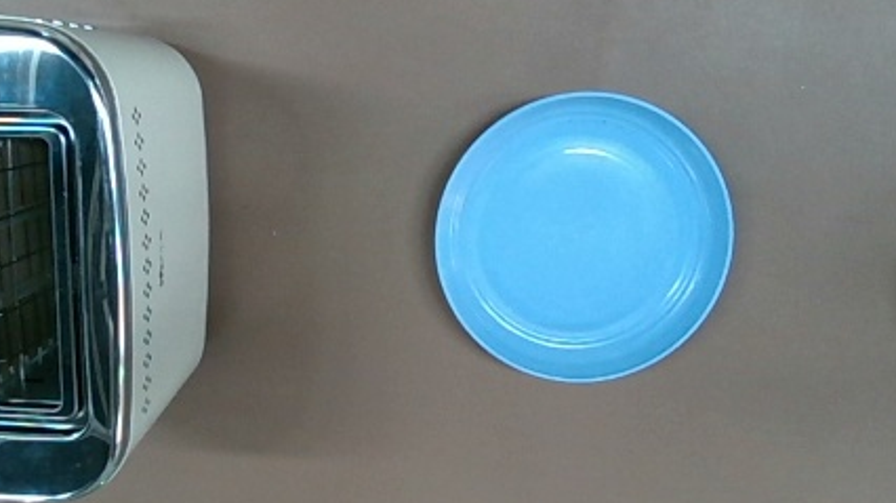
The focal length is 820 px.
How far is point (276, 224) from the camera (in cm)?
57.5
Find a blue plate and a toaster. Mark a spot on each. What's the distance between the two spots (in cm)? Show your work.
Blue plate: pixel (587, 219), depth ≈ 55.9 cm
Toaster: pixel (13, 163), depth ≈ 41.2 cm
Difference across the image ≈ 33.0 cm
Depth difference = 55.9 − 41.2 = 14.7 cm
Straight-line distance = √(difference across the image² + depth difference²) = √(33.0² + 14.7²) = 36.1 cm
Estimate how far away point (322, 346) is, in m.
0.591
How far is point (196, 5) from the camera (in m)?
0.550
